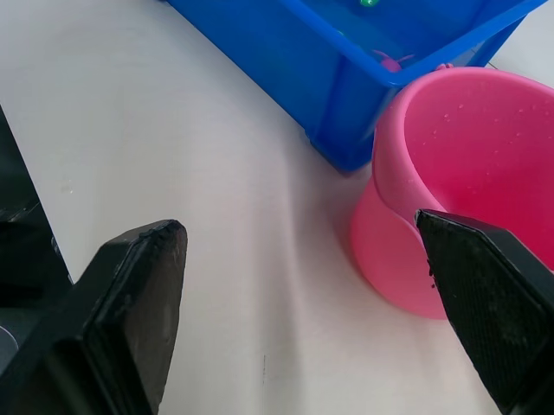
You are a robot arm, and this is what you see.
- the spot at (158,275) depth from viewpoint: 0.070 m.
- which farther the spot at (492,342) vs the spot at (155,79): The spot at (155,79).
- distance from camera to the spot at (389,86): 0.172 m.
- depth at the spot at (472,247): 0.072 m.
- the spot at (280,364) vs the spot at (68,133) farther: The spot at (68,133).
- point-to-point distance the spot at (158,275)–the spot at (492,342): 0.068 m.
